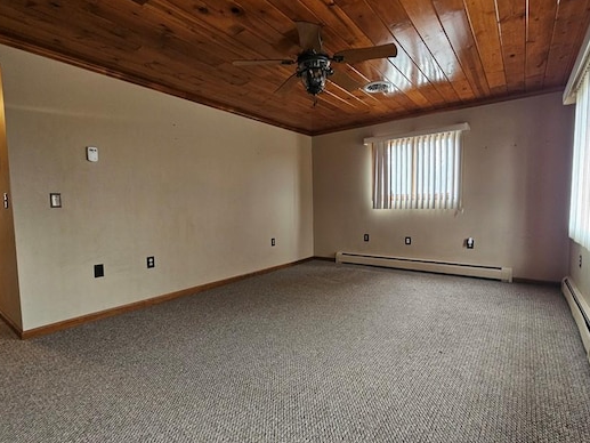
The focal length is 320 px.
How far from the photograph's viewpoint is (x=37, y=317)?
2.62 m

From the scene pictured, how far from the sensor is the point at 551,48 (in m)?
2.67

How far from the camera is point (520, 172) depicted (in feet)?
12.7

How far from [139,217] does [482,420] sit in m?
3.20

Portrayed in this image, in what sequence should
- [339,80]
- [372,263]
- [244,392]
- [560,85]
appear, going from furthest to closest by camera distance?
[372,263]
[560,85]
[339,80]
[244,392]

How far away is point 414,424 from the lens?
4.80ft

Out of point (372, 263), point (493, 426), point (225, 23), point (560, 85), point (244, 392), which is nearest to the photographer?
point (493, 426)

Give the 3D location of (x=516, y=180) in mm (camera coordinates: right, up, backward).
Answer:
(2696, 490, -3904)

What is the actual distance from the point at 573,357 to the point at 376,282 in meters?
2.17

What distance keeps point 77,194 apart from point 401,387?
296 cm

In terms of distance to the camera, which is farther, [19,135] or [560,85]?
[560,85]

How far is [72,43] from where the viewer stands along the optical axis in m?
2.55

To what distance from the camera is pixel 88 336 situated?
8.44ft

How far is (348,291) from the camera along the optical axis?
3.68 m

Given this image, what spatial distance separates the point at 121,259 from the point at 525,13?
379 cm

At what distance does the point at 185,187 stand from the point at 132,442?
272 centimetres

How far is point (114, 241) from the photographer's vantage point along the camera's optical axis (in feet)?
10.2

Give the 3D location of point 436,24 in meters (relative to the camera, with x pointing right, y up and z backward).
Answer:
(0.99, 1.37, -2.27)

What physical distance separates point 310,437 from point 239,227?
321 cm

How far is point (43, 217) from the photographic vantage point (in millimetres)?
2667

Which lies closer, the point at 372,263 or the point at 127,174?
the point at 127,174

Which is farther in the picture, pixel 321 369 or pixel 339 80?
pixel 339 80

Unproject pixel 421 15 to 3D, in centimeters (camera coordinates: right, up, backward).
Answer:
(84, 137, -216)
